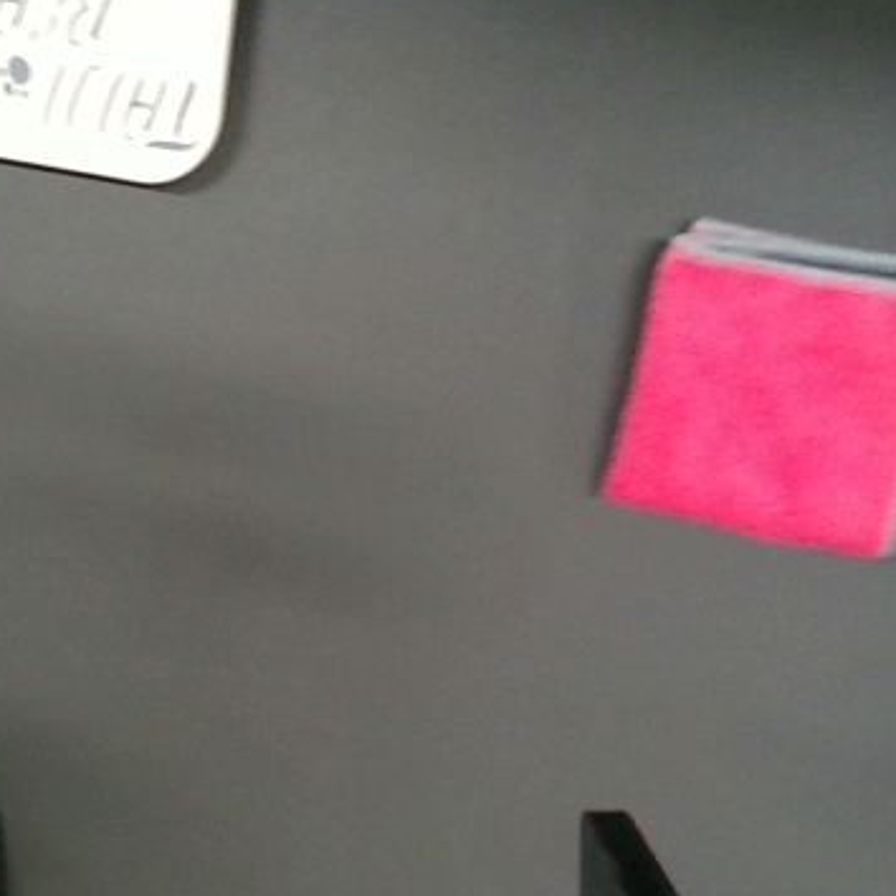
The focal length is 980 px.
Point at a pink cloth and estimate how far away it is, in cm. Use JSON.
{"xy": [796, 358], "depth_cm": 39.7}
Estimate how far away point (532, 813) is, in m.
0.491
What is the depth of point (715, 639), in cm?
44.8
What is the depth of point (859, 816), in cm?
45.3
